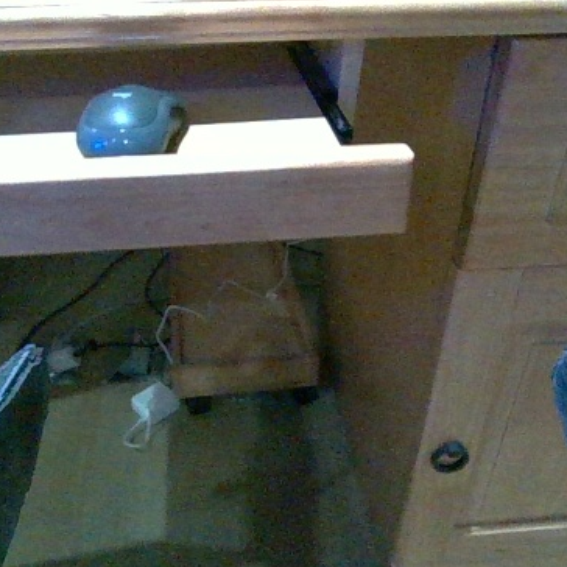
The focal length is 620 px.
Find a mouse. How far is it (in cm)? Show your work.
Position in the image: (131, 119)
Edge pixels: (80, 120), (184, 120)
Size in pixels = 184 − 80 = 104 px
True size ≈ 5.8 cm
Depth = focal length × true size / size in pixels = 620 × 5.8 / 104 = 34.6 cm
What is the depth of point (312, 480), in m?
0.944
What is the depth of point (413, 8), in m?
0.394
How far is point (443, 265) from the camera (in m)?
0.570
